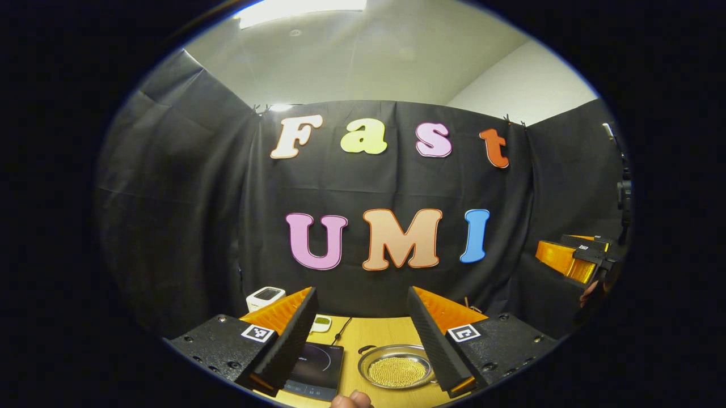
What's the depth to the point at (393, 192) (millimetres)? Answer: 755 mm.
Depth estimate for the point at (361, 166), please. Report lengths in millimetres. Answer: 778 mm.
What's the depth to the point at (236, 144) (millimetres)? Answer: 746 mm.
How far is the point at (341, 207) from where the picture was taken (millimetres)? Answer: 764 mm.
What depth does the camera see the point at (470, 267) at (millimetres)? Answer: 708 mm.
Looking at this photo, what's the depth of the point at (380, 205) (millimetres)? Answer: 754 mm.
